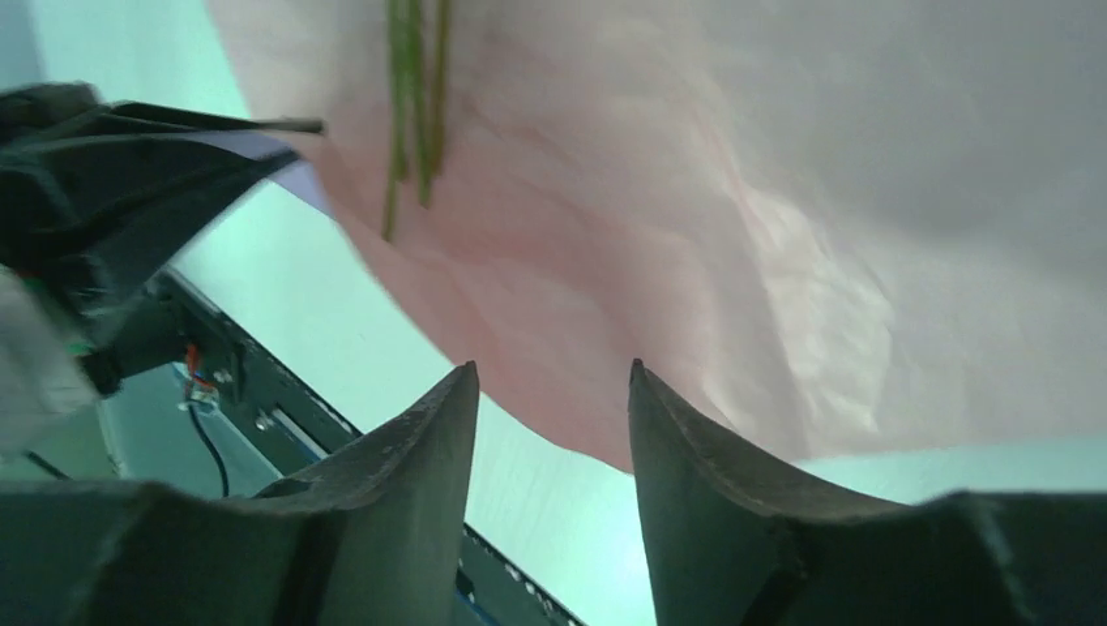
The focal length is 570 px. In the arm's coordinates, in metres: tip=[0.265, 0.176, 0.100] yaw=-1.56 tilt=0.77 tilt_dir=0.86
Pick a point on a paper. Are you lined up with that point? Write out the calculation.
Paper: at (770, 192)
Spot straight below the gripper: (694, 277)
Offset right in the image: about 0.024 m
Offset up in the image: about 0.037 m
Image right, in the arm's axes = (cos(yaw), sin(yaw)) = (cos(-1.56), sin(-1.56)) = (0.011, -1.000)
Image up, in the arm's axes = (-sin(yaw), cos(yaw)) = (1.000, 0.011)
Move = offset right * image right + offset up * image up = 0.024 * (0.011, -1.000) + 0.037 * (1.000, 0.011) = (0.037, -0.024) m
New position = tip + move = (0.265, 0.176) + (0.037, -0.024) = (0.302, 0.152) m
Length of the move = sqrt(0.037^2 + (-0.024)^2) = 0.044 m
Lined up (within 0.02 m)? 0.044 >= 0.02, so no
